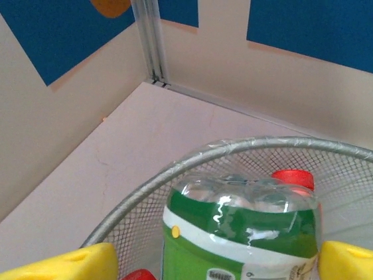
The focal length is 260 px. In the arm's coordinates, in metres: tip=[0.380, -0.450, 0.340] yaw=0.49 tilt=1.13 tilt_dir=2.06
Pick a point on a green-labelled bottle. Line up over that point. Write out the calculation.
Green-labelled bottle: at (239, 246)
Where the gripper would land: (217, 256)
Offset right in the picture ≈ 0.007 m
Offset up in the picture ≈ -0.002 m
Picture right, in the arm's axes = (cos(yaw), sin(yaw)) = (cos(0.49), sin(0.49)) = (0.882, 0.471)
Picture up, in the arm's axes = (-sin(yaw), cos(yaw)) = (-0.471, 0.882)
Move = offset right × picture right + offset up × picture up = 0.007 × (0.882, 0.471) + (-0.002) × (-0.471, 0.882) = (0.007, 0.002) m
Target = tip + move = (0.380, -0.450) + (0.007, 0.002) = (0.387, -0.448) m
Length of the move = √(0.007² + 0.002²) = 0.007 m
Already lined up (within 0.02 m)? 0.007 < 0.02, so yes
